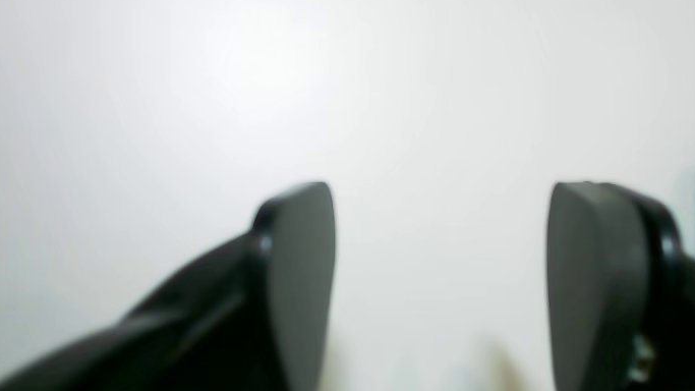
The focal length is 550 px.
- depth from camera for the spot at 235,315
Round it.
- approximately 8 cm
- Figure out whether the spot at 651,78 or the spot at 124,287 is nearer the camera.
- the spot at 124,287
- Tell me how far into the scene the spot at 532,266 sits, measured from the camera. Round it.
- approximately 16 cm
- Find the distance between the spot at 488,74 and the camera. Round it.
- approximately 18 cm
